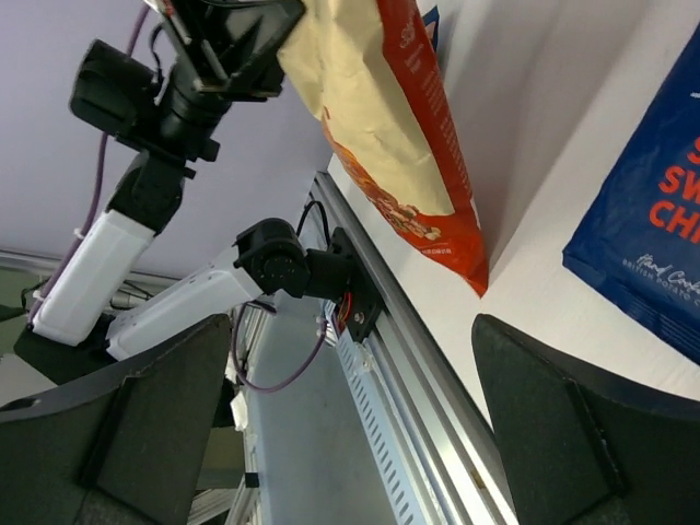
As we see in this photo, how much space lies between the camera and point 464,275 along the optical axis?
1.112 feet

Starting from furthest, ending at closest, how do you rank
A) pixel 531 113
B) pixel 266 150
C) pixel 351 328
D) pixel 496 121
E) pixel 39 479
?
pixel 266 150 > pixel 351 328 > pixel 496 121 > pixel 531 113 > pixel 39 479

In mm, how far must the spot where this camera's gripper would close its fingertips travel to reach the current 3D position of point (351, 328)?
395

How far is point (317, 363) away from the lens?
63.6 centimetres

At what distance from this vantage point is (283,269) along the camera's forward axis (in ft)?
1.643

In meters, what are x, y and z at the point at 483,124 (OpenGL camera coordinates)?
(0.119, 0.132, -0.393)

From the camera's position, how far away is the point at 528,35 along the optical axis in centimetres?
36.1

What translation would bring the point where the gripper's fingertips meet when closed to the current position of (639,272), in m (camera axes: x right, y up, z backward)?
(0.152, 0.016, -0.074)

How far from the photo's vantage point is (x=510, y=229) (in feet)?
1.107

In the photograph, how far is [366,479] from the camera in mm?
456

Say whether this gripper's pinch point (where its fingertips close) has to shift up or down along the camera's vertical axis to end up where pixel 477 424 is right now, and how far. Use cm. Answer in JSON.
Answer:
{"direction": "down", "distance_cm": 10.4}

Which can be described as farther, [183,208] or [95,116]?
[183,208]

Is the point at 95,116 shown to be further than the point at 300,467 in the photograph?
No

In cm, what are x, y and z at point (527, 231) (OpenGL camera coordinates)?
(13.1, 2.7, -32.2)

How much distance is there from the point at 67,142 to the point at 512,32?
26.37 inches

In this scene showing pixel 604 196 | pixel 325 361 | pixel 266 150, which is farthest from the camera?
pixel 266 150

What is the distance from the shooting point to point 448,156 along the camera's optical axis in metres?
0.282

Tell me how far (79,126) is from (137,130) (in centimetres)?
36.6

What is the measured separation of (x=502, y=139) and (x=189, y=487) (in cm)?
34.8

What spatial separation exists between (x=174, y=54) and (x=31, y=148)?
27.4cm

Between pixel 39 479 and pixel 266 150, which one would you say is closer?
pixel 39 479

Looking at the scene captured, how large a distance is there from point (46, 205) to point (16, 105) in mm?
161

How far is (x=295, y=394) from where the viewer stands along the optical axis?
0.694m

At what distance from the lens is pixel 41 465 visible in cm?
6.0

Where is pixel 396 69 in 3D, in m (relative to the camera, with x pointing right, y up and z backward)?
(0.024, 0.111, -0.240)

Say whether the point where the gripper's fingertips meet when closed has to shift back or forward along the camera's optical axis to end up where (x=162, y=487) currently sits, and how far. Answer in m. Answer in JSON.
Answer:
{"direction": "back", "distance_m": 0.052}

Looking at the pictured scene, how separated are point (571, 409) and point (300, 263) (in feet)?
1.454
